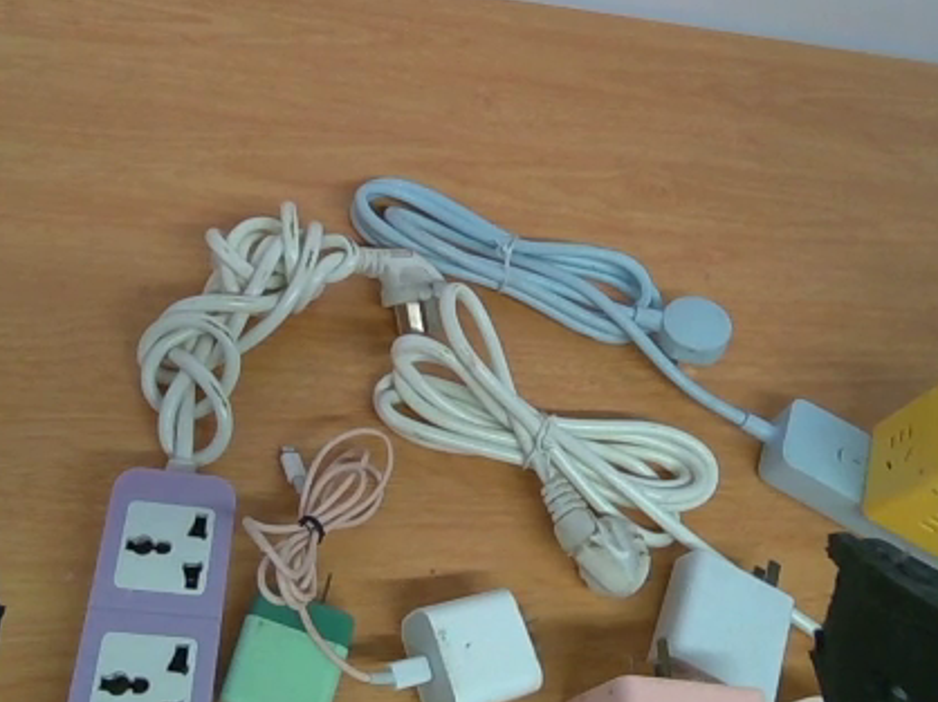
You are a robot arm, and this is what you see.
### Looking at this image, would you say the green charger sits within 60cm of the gripper's fingertips in a direct line?
Yes

### Which side of the purple power strip are the gripper jaws on in the image, right or left?
right

